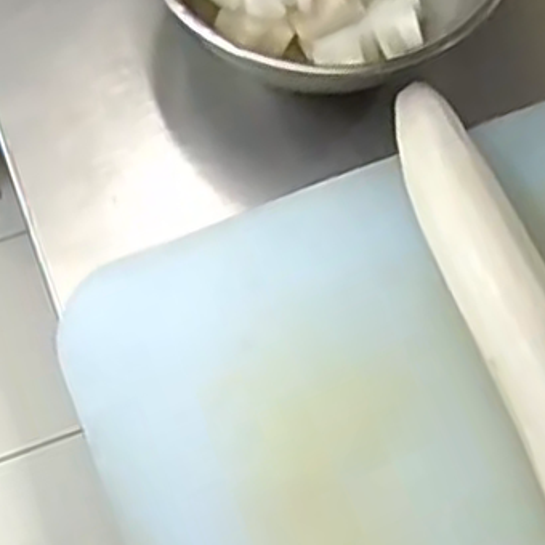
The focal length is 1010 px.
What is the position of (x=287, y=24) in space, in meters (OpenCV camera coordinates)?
(0.007, -0.119, 0.498)

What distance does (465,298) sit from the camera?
1.342ft

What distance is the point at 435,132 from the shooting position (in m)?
0.44

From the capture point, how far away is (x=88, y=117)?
51.9 cm

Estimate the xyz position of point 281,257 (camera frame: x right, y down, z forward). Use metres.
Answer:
(0.003, -0.006, 0.429)

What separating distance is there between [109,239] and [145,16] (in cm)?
12.3

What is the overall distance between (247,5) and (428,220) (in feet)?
0.48

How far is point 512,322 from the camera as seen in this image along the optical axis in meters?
0.40

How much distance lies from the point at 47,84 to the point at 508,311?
273 millimetres

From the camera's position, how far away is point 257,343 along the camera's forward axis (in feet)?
1.38

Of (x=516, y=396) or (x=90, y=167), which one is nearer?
(x=516, y=396)

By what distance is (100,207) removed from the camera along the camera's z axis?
48.3 centimetres

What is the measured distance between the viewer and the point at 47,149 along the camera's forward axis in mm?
520

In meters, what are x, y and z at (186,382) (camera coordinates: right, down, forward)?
(-0.036, 0.046, 0.418)

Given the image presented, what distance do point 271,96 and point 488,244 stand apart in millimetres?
157

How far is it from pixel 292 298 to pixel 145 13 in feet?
0.63

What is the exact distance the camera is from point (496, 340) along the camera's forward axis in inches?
15.80

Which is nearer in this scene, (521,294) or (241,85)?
(521,294)

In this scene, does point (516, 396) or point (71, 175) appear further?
point (71, 175)

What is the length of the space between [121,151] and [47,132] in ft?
0.15

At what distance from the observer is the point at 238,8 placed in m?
0.49
